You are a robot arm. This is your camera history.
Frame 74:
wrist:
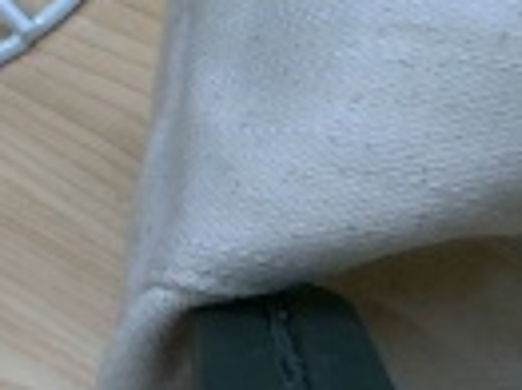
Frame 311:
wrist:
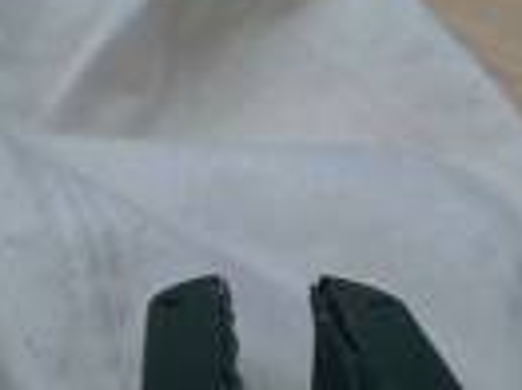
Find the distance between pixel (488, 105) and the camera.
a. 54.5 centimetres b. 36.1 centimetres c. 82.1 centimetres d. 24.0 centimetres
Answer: d. 24.0 centimetres
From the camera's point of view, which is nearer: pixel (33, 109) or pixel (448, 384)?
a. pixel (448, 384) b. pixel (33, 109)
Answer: a. pixel (448, 384)
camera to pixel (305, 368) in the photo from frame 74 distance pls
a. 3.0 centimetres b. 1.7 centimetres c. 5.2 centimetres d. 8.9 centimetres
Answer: d. 8.9 centimetres
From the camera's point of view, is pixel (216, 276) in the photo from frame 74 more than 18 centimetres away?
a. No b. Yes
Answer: a. No
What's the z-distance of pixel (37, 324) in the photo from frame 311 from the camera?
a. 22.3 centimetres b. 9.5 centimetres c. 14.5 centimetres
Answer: c. 14.5 centimetres
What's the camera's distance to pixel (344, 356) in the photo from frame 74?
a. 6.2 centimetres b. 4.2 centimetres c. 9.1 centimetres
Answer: c. 9.1 centimetres
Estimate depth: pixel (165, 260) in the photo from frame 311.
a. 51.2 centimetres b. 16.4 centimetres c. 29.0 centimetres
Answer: b. 16.4 centimetres
